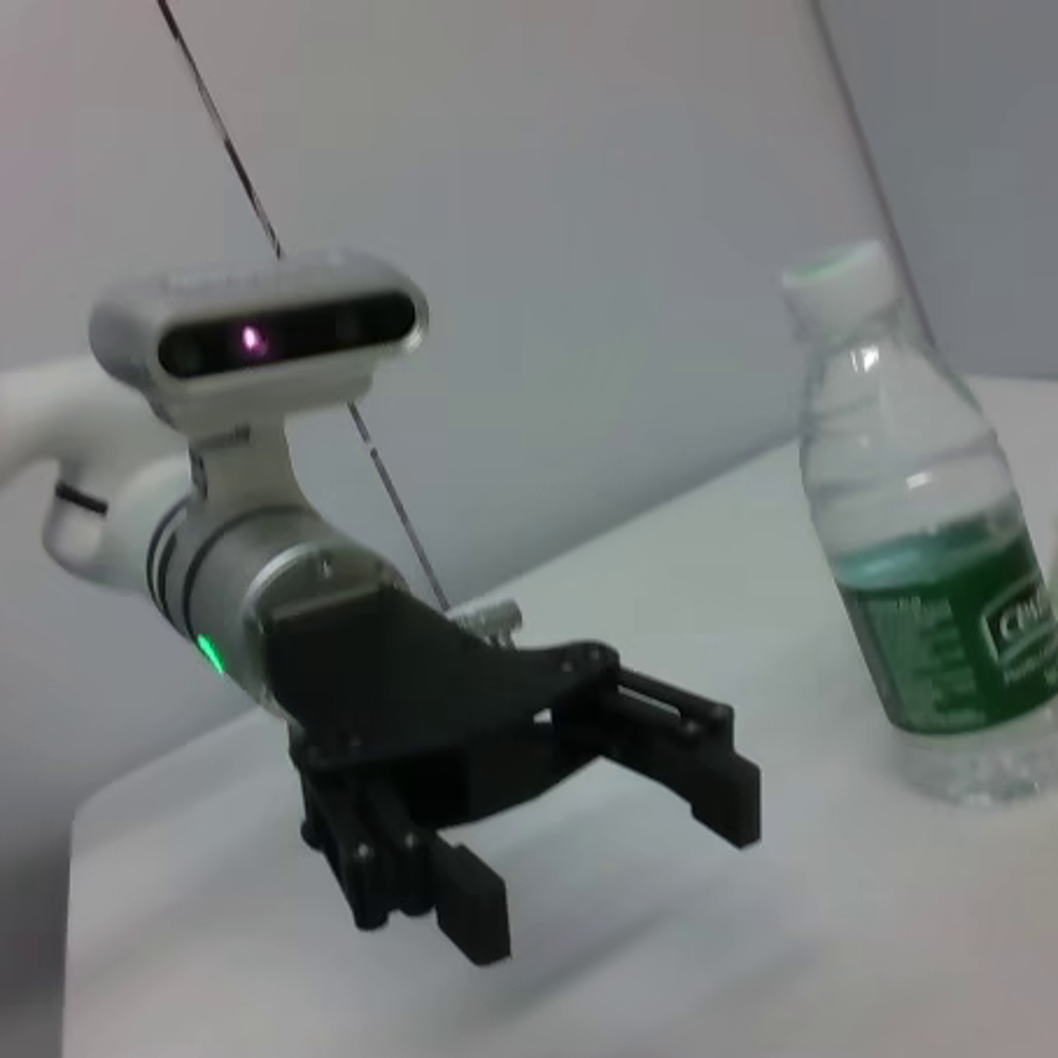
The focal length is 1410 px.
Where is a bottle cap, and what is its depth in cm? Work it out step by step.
Position in the image: (851, 285)
Endpoints: (794, 312), (894, 269)
Span in pixels = sqrt((894 - 794)**2 + (312 - 269)**2) = 109 px
True span ~ 3.0 cm
Depth = focal length * true span / span in pixels = 1410 * 3.0 / 109 = 38.8 cm
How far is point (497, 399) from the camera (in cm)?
85.4
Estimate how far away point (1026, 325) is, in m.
0.801
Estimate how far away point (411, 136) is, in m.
0.805
